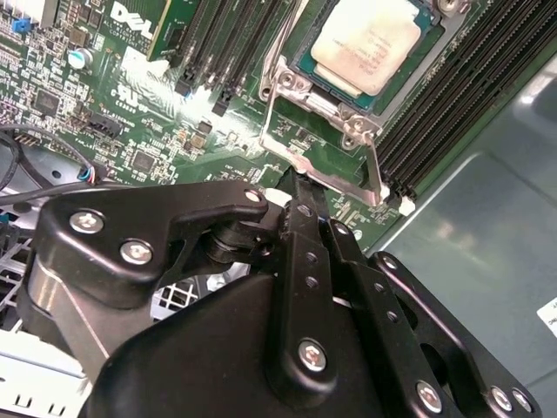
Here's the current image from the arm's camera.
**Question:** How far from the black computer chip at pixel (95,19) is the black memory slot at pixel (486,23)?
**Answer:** ~7.6 inches

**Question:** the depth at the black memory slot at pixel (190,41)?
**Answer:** ~6.7 inches

